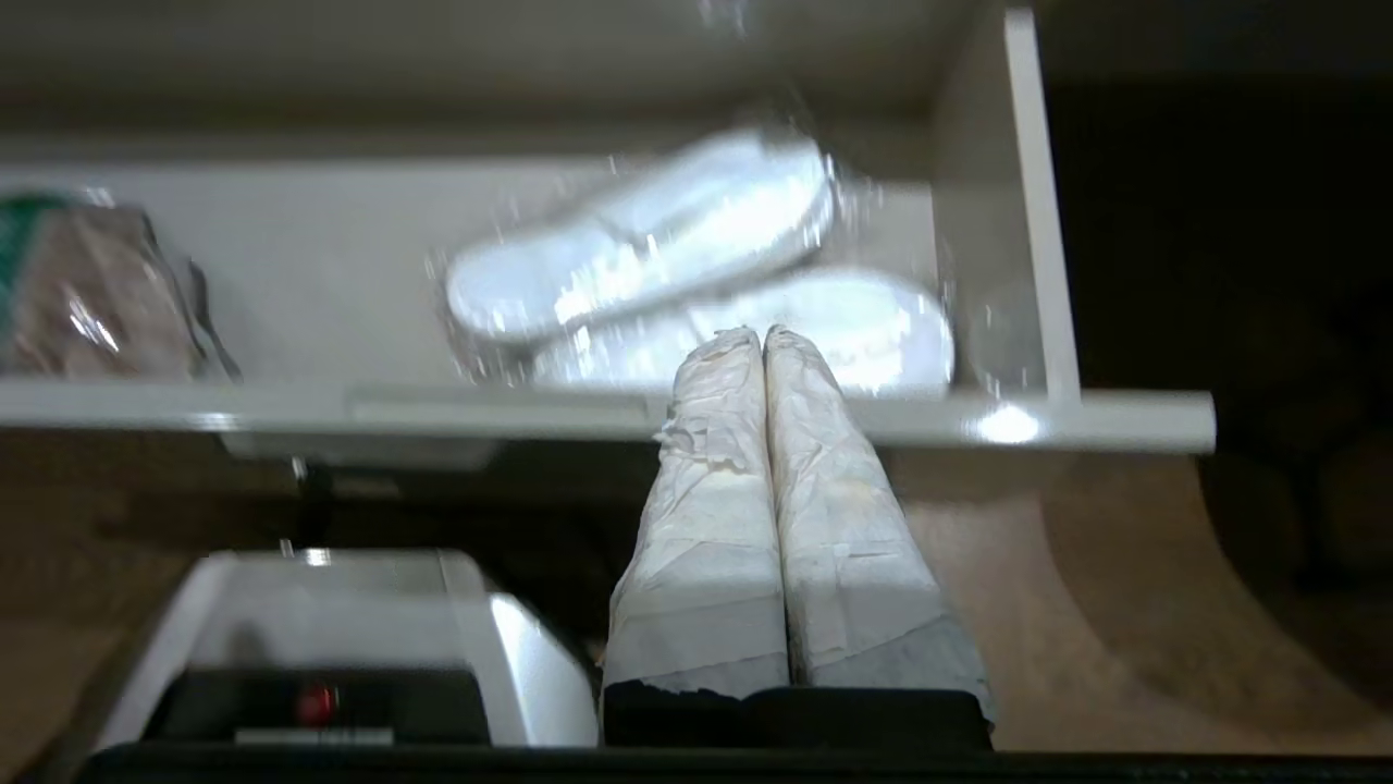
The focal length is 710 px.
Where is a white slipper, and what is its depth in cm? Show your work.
Position in the image: (723, 216)
Edge pixels: (448, 291), (831, 178)
Size in the image = sqrt((831 - 448)^2 + (291 - 178)^2) = 399 px
Real size: about 26.6 cm
Depth = focal length * real size / size in the image = 710 * 26.6 / 399 = 47.3 cm
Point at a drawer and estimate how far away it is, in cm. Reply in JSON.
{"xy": [317, 132], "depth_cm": 55.5}
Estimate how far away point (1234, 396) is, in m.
0.877
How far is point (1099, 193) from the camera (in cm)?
96.7
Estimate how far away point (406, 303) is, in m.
0.514
